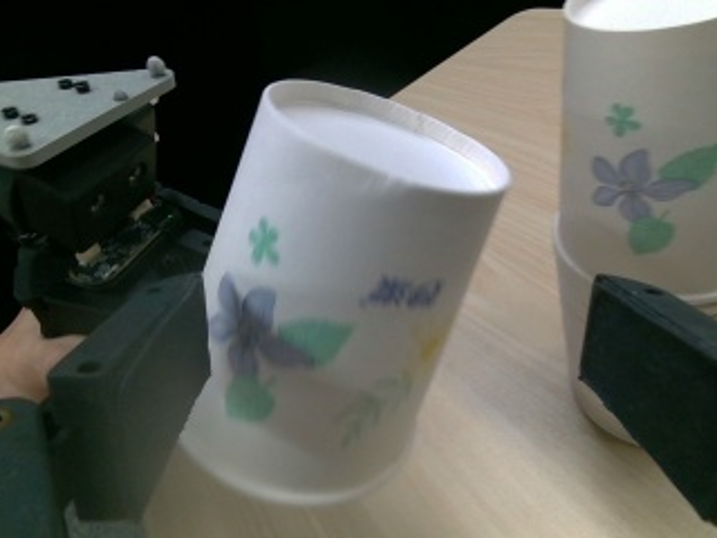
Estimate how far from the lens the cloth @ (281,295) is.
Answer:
no cloth in view
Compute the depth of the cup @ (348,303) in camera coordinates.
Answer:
12.2 cm
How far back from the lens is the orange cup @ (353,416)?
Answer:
no orange cup in view
